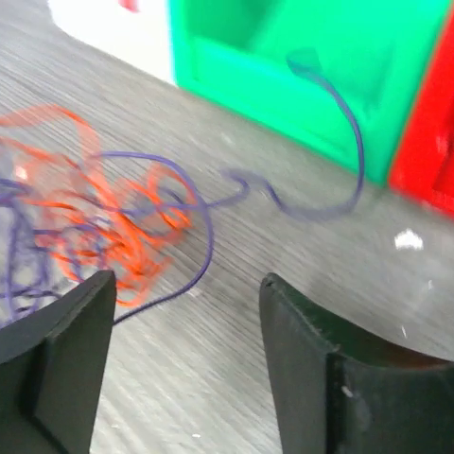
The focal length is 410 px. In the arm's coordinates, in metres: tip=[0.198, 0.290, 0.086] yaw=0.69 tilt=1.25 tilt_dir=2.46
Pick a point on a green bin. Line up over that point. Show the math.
Green bin: pixel (372, 37)
Spot straight below the gripper: (253, 303)
Error right in the picture: about 0.072 m
Error up in the picture: about 0.119 m
Picture right, in the arm's axes = (cos(yaw), sin(yaw)) = (cos(0.69), sin(0.69)) = (0.771, 0.637)
Picture up, in the arm's axes = (-sin(yaw), cos(yaw)) = (-0.637, 0.771)
Move = error right * picture right + error up * picture up = 0.072 * (0.771, 0.637) + 0.119 * (-0.637, 0.771) = (-0.020, 0.138) m
New position = tip + move = (0.198, 0.290) + (-0.020, 0.138) = (0.178, 0.428) m
Length of the move = sqrt((-0.020)^2 + 0.138^2) = 0.139 m
Lined up before the move (within 0.02 m)? 0.139 >= 0.02, so no
